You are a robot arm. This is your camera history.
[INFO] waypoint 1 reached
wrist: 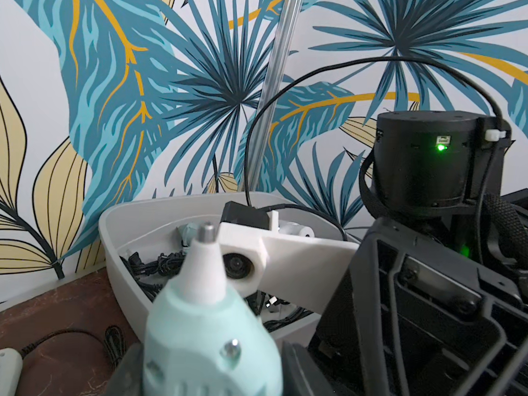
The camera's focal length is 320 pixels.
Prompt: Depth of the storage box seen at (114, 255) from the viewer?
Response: about 0.393 m

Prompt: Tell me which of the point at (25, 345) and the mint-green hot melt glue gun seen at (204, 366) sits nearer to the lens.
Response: the mint-green hot melt glue gun seen at (204, 366)

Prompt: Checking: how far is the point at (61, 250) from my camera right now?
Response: about 0.459 m

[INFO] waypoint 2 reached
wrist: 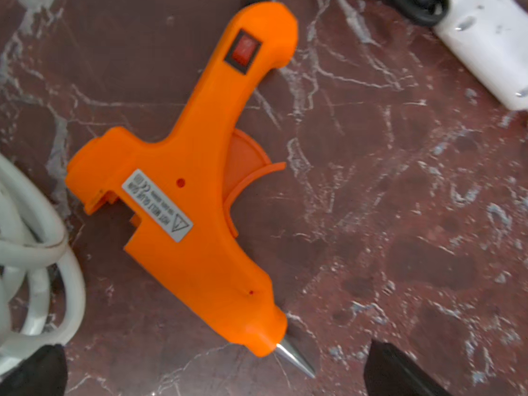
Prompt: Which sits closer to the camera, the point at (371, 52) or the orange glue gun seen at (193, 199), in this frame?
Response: the orange glue gun seen at (193, 199)

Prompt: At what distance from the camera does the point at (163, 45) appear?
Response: about 0.134 m

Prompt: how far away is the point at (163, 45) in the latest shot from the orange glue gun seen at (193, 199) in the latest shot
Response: about 0.069 m

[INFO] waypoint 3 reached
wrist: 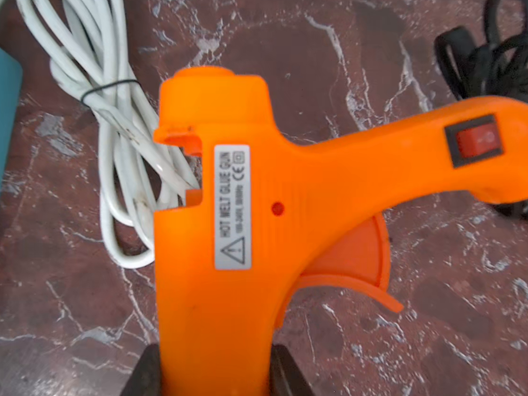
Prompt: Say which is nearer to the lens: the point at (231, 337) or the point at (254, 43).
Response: the point at (231, 337)

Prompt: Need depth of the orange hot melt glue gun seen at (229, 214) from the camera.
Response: about 0.076 m

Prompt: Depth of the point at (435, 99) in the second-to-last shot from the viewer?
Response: about 0.180 m

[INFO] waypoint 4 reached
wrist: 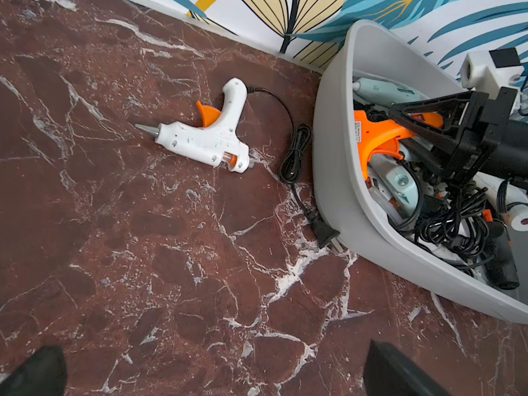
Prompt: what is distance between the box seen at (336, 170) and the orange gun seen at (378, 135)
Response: about 0.083 m

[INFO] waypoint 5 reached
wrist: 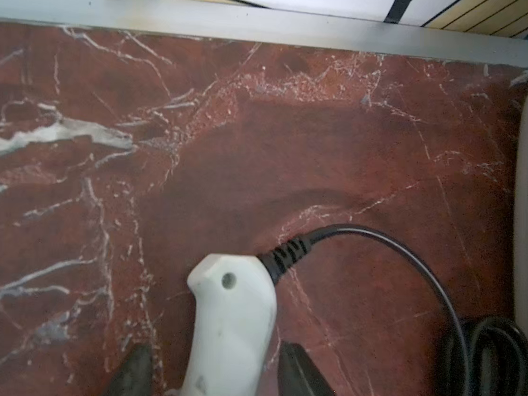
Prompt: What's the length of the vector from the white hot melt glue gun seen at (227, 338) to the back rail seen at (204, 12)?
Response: about 0.139 m

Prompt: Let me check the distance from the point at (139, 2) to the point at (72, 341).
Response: about 0.139 m

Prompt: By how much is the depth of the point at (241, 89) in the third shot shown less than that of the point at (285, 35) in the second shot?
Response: 0.048 m

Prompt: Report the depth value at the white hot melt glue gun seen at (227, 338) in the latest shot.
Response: about 0.095 m

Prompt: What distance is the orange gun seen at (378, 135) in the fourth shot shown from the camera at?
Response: about 0.409 m

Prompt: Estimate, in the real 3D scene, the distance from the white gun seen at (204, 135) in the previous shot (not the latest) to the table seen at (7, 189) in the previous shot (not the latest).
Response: about 0.180 m

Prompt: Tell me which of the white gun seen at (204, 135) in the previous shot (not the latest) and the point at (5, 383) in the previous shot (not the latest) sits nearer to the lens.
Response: the point at (5, 383) in the previous shot (not the latest)

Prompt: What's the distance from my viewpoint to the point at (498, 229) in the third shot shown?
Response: about 0.230 m

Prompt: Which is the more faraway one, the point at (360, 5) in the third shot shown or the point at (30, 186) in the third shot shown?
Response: the point at (360, 5) in the third shot shown

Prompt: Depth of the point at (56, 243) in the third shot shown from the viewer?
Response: about 0.174 m

